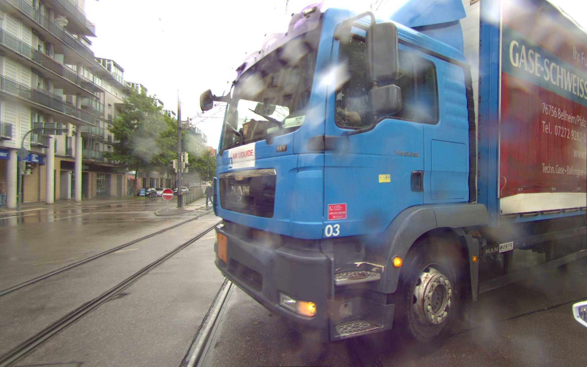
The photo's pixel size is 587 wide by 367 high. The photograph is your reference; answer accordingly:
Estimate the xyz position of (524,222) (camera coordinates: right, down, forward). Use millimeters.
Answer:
(2557, 396, 3372)

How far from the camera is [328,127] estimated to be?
221cm

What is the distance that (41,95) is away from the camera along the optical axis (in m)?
21.9

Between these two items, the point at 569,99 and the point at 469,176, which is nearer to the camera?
the point at 469,176

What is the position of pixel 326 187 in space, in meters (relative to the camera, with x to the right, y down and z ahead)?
(0.23, 0.01, 2.21)

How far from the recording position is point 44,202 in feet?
79.2

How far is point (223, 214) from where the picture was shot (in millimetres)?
3721

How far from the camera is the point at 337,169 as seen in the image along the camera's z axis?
226 cm

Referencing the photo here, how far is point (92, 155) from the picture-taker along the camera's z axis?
34.8 meters

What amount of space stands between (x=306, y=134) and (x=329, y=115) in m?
0.21

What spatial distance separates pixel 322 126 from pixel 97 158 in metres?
41.0

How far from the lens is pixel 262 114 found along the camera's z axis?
268cm

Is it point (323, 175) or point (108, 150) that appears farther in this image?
point (108, 150)

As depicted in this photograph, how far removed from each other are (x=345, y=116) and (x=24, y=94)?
27540 mm

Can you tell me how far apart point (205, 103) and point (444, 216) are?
295 centimetres

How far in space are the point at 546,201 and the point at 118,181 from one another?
165ft

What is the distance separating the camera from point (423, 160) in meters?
2.75

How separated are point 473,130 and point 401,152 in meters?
1.01

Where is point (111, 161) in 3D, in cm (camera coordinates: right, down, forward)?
(-2561, -321, 4175)

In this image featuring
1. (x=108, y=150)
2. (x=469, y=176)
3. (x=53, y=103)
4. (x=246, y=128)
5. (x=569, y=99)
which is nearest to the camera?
(x=246, y=128)

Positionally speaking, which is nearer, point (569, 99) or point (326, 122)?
point (326, 122)

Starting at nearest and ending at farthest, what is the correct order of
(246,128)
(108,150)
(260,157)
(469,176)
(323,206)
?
(323,206) → (260,157) → (246,128) → (469,176) → (108,150)

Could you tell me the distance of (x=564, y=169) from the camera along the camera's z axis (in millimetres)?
4076
